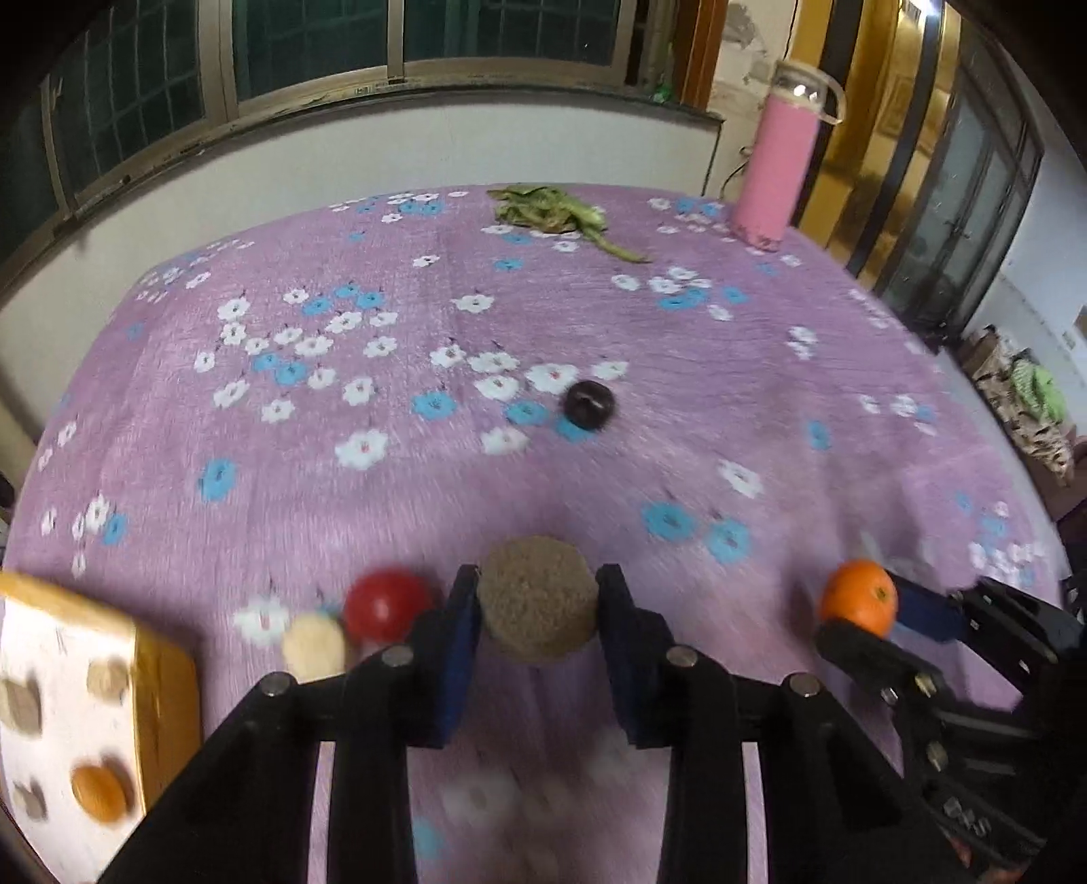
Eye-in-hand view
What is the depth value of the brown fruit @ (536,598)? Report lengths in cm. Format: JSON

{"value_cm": 10.3}

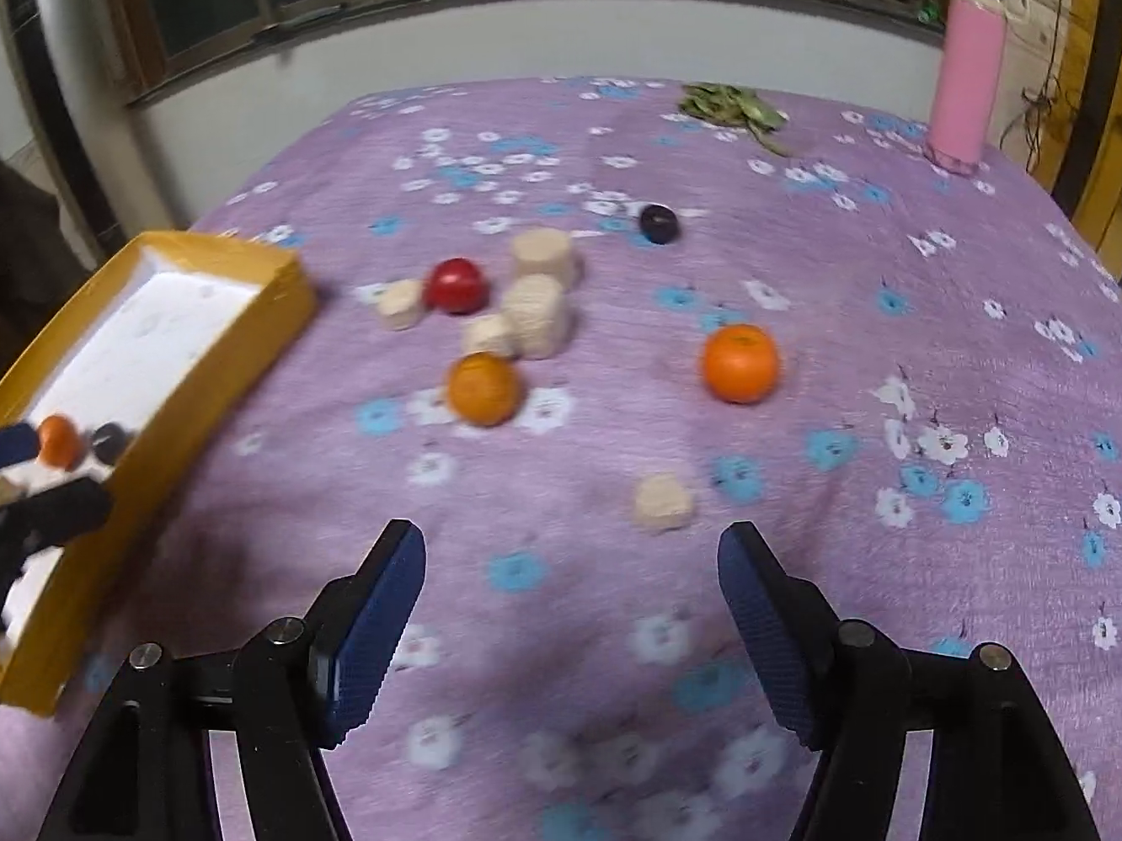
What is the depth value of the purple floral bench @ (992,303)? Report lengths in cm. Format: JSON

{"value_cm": 25.5}

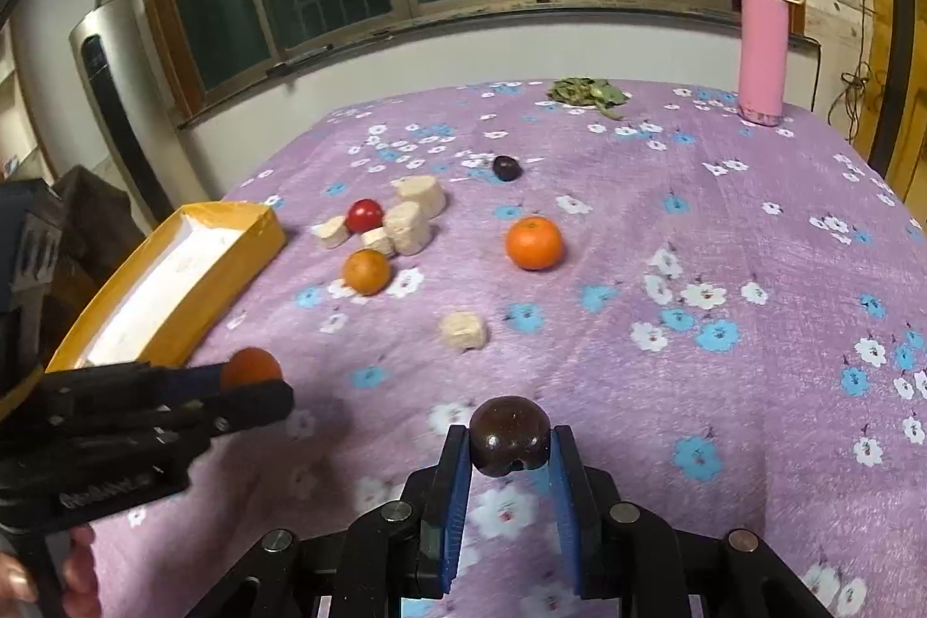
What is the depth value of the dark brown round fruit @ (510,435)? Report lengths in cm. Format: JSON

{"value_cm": 11.1}

